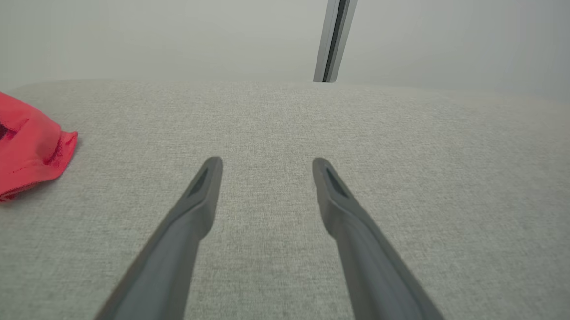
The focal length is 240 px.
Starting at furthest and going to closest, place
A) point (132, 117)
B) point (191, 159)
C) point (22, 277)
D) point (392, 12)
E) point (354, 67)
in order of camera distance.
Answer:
point (354, 67)
point (392, 12)
point (132, 117)
point (191, 159)
point (22, 277)

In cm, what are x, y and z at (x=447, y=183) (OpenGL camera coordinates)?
(13.9, -2.0, -20.9)

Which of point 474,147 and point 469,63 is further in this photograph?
point 469,63

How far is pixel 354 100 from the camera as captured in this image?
310mm

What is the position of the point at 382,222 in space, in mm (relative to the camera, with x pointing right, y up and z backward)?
(69, -44, -174)

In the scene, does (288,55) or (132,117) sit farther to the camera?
(288,55)

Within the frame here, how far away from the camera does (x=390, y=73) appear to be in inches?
27.67

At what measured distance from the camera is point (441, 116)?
0.980 feet

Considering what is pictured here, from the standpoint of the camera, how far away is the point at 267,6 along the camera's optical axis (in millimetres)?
538

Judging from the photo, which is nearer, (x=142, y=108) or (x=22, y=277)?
(x=22, y=277)

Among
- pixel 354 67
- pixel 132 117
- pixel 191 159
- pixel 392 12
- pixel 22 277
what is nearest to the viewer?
pixel 22 277

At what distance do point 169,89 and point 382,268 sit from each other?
1.060ft

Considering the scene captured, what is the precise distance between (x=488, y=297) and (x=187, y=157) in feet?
0.758

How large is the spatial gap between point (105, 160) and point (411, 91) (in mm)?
384

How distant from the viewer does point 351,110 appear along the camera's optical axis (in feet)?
0.957

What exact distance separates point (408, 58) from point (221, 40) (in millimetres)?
521

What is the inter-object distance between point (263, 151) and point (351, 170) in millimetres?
79

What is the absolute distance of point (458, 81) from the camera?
73.4 centimetres

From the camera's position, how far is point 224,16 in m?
0.537

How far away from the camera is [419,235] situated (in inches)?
6.68

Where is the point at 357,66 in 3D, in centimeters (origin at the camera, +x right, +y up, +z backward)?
(20.6, 26.9, -67.8)

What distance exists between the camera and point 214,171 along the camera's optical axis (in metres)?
0.091

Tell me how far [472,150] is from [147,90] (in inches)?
15.12
